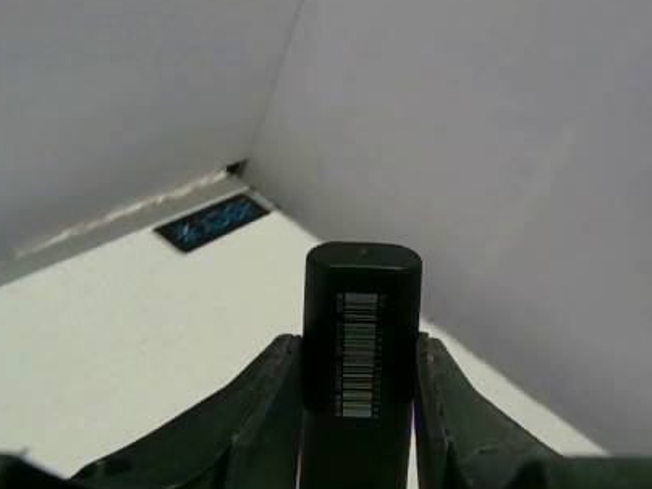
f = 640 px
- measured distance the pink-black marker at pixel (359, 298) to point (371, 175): 434 mm
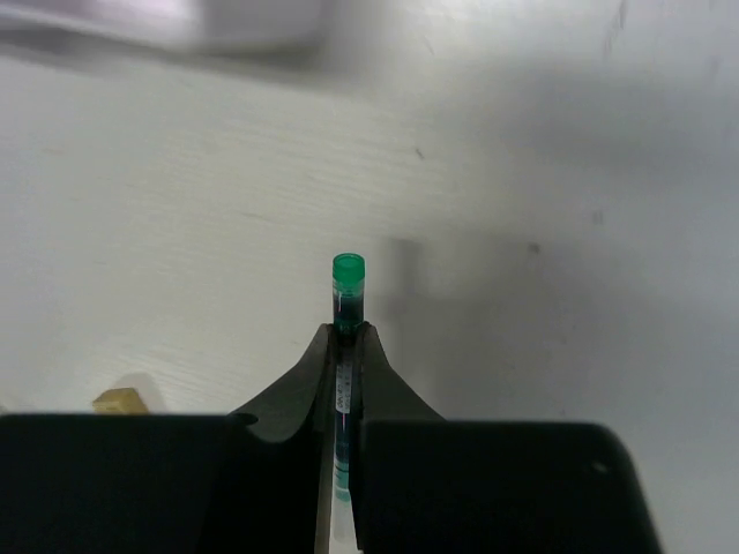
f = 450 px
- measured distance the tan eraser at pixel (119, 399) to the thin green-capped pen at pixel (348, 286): 193 mm
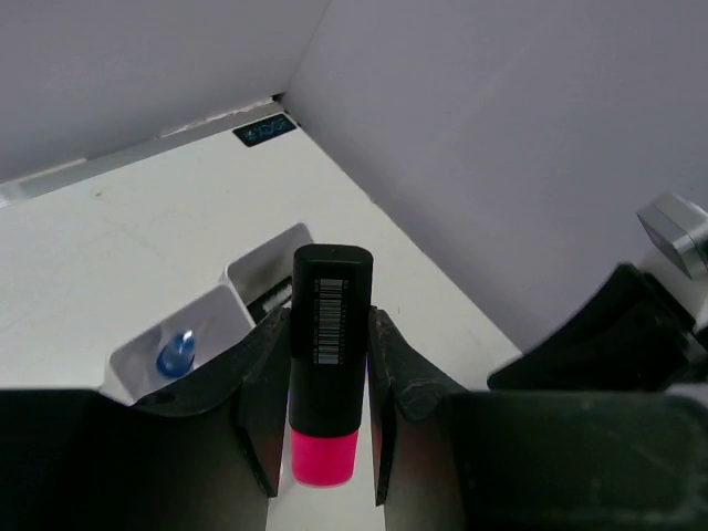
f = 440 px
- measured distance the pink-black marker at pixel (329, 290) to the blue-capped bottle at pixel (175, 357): 186 mm
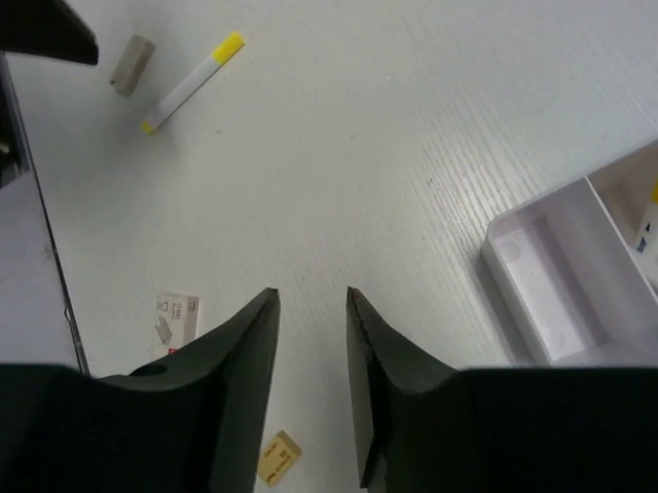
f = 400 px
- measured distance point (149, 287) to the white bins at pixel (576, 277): 333 mm
